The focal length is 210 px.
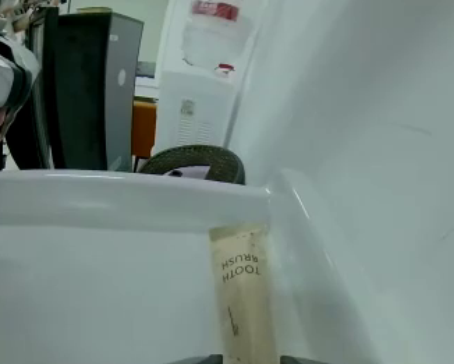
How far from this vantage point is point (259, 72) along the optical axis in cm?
64.4

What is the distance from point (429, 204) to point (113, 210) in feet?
0.766

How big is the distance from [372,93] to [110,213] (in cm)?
24.5

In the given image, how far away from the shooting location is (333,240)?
0.154 meters

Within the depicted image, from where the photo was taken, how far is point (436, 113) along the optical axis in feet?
0.310

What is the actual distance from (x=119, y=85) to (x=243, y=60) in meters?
0.574

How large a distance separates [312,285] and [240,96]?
85.5cm

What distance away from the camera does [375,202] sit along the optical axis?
129 millimetres

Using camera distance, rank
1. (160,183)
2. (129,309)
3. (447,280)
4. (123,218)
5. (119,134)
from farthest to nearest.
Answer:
1. (119,134)
2. (160,183)
3. (123,218)
4. (129,309)
5. (447,280)

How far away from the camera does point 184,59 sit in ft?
2.837

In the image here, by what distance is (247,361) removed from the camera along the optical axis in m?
0.094

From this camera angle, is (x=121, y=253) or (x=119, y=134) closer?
(x=121, y=253)

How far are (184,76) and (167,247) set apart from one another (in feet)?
2.586

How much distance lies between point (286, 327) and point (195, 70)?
0.907m

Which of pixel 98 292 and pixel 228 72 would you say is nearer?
pixel 98 292

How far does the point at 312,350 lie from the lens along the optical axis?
95 millimetres

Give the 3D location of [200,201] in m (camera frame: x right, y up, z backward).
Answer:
(-0.027, -0.018, -0.209)

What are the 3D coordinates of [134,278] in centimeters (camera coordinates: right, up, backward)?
(-7.0, -6.6, -13.9)

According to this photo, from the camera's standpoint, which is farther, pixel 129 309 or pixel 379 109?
pixel 379 109

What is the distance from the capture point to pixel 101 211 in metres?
0.178

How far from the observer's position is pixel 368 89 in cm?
16.3

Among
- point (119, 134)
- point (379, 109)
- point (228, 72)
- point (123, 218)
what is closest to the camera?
point (379, 109)

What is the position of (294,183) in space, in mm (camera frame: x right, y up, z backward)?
(72, 1, -223)
